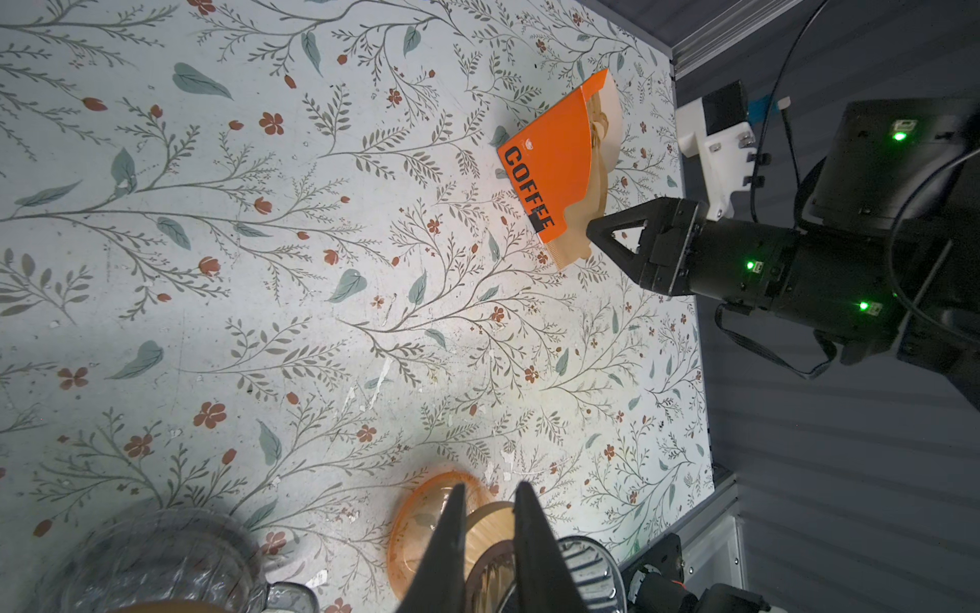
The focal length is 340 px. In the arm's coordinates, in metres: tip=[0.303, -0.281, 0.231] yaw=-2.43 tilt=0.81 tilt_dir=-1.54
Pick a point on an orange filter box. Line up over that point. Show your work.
Orange filter box: pixel (559, 158)
Spot straight below the gripper: (334, 408)
Error right in the image ≈ 0.172 m
Error up in the image ≈ 0.211 m
Image right, in the arm's axes = (cos(yaw), sin(yaw)) = (cos(-2.43), sin(-2.43)) = (-0.757, -0.653)
Image up, in the arm's axes = (-sin(yaw), cos(yaw)) = (0.653, -0.757)
Move = error right * image right + error up * image up = 0.172 * (-0.757, -0.653) + 0.211 * (0.653, -0.757) = (0.008, -0.272) m
Goal = tip + move = (0.303, -0.281) + (0.008, -0.272) = (0.311, -0.553) m
Distance to move = sqrt(0.008^2 + (-0.272)^2) = 0.272 m
Lined up already (within 0.02 m)? 0.272 >= 0.02, so no
